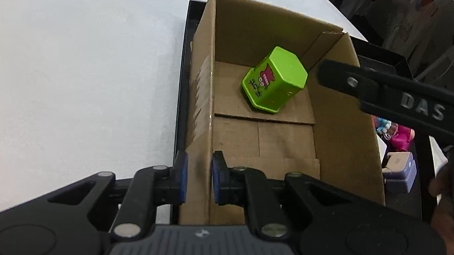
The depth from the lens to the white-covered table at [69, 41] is twenty-nine centimetres.
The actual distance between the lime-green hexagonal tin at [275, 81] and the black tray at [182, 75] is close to ten centimetres.
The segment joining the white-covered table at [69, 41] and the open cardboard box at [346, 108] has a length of thirty-four centimetres.
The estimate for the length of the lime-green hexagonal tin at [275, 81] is seven centimetres.
